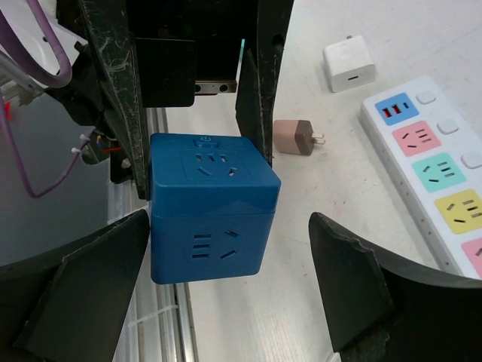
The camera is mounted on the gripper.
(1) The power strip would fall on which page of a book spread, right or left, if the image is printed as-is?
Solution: right
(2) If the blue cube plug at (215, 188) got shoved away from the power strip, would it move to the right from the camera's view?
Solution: no
